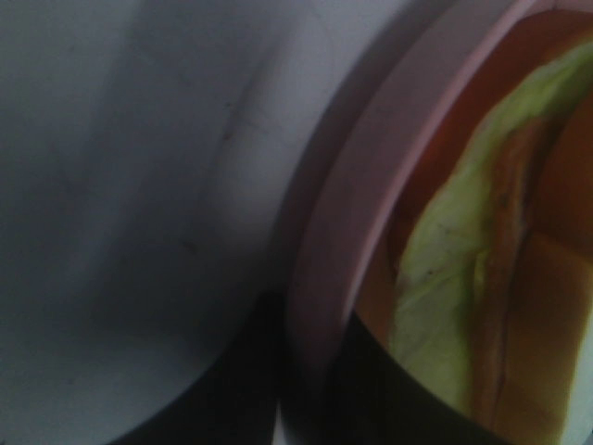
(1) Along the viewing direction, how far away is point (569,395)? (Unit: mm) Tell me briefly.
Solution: Depth: 126 millimeters.
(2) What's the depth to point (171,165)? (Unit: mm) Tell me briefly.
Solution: Roughly 96 millimeters.
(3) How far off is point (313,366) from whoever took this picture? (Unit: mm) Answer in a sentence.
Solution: I'd say 89 millimeters.
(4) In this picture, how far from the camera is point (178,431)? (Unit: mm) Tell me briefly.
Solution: Somewhere near 62 millimeters.
